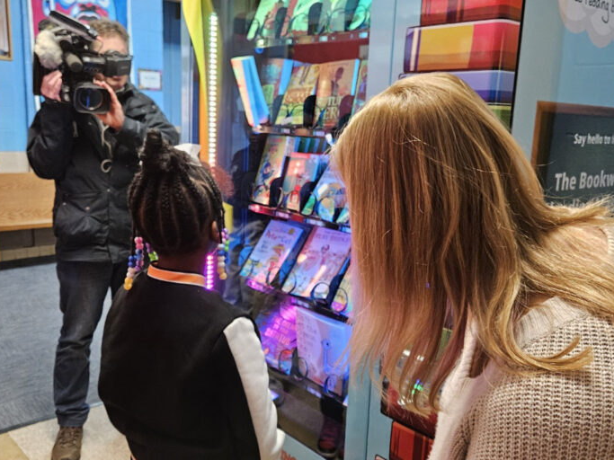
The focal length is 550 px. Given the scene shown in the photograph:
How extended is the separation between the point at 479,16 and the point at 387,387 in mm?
1152

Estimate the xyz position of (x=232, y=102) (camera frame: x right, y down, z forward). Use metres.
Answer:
(-0.34, -0.58, 2.54)

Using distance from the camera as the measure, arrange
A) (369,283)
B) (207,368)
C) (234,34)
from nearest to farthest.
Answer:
(369,283)
(207,368)
(234,34)

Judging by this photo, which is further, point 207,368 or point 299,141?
point 299,141

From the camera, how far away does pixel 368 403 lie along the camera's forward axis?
5.95 ft

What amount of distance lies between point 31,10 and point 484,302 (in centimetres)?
602

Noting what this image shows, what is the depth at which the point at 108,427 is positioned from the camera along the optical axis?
110 inches

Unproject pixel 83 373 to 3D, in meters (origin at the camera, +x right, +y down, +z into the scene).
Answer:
(-1.00, 0.64, 2.46)

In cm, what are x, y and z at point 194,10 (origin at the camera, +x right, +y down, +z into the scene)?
(-50, -97, 245)

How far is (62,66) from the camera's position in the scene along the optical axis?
2261 mm

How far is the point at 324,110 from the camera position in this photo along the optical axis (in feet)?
7.20

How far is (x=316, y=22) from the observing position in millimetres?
2043

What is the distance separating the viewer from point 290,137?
2.44 metres

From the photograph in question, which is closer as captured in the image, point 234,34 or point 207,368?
point 207,368

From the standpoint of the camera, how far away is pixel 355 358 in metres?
1.09

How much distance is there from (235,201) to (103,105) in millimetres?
695

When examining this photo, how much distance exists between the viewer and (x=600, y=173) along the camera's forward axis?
5.83 ft

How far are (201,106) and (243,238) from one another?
63cm

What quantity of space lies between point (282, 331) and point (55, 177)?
1192mm

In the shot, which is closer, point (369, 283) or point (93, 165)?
point (369, 283)

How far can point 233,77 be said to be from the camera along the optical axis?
2.51m

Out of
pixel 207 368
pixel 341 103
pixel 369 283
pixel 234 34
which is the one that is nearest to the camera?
pixel 369 283

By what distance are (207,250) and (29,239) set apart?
4925 mm
